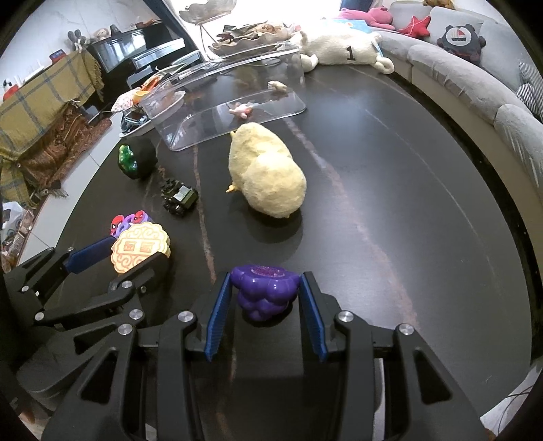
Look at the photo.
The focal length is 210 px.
Operator: How far does pixel (335,286) lie from the point of view of this shot, in m? Digits only.
Robot: 0.126
Operator: How far does pixel (260,386) lie from the point of view of this shot, in m? Digits only.
Robot: 0.099
Operator: How far does pixel (141,279) lie from the point of view of this shot, in m? Digits only.
Robot: 0.112
Operator: How far does pixel (140,252) lie from the point of view of this shot, in m? Digits only.
Robot: 0.144
Operator: How far does pixel (113,169) lie from the point of view of this shot, in m? Digits only.
Robot: 0.340
